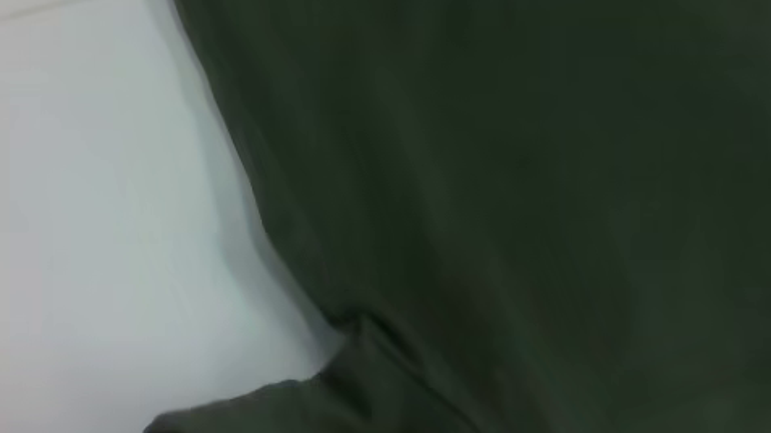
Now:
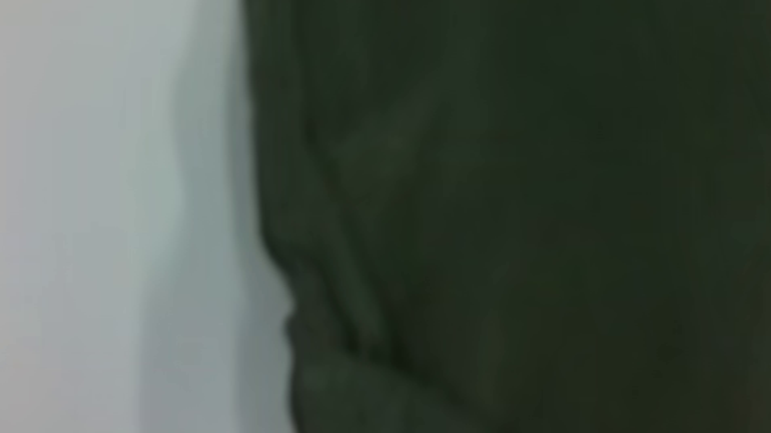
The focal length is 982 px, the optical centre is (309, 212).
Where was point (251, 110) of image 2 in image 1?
[277, 238]
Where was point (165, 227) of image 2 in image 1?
[248, 343]
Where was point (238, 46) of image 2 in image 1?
[252, 193]
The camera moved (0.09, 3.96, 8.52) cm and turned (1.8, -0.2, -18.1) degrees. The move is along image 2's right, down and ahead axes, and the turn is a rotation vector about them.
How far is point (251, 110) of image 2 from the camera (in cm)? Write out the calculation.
In image 1: (277, 238)
Lens distortion: small
Without the rotation = (277, 238) rotated by (-1.8, 0.2, 18.1) degrees = (269, 258)
Shift in y = 258 - 110 = 148 px
Pixels from centre = 258 - 212 = 46 px
Depth = (focal length × move down - pixels from centre × move ahead) / shift = (982 × 3.96 - 46 × 8.52) / 148 = (3888.72 - 391.92) / 148 = 3496.8 / 148 = 23.6 cm
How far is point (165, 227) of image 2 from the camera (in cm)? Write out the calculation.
In image 1: (248, 343)
Lens distortion: small
Without the rotation = (248, 343) rotated by (-1.8, 0.2, 18.1) degrees = (208, 349)
Shift in y = 349 - 227 = 122 px
Pixels from centre = 349 - 212 = 137 px
Depth = (focal length × move down - pixels from centre × move ahead) / shift = (982 × 3.96 - 137 × 8.52) / 122 = (3888.72 - 1167.24) / 122 = 2721.48 / 122 = 22.3 cm
